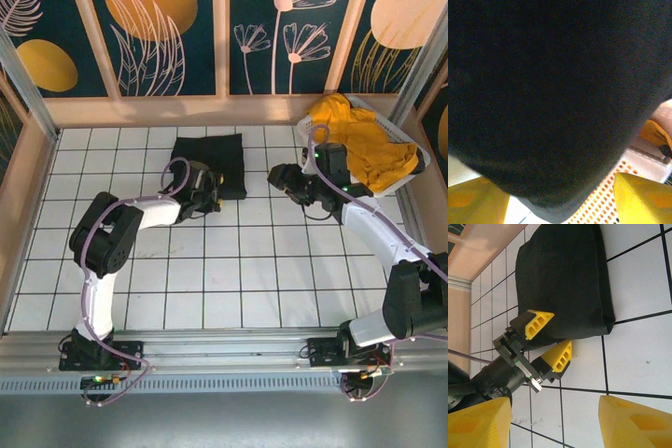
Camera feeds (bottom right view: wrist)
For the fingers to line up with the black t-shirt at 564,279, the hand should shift 0.8 inches right.
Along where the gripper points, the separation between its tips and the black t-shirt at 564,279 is 9.2 inches.
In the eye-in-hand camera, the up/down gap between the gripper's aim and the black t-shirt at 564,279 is 1.0 inches up.
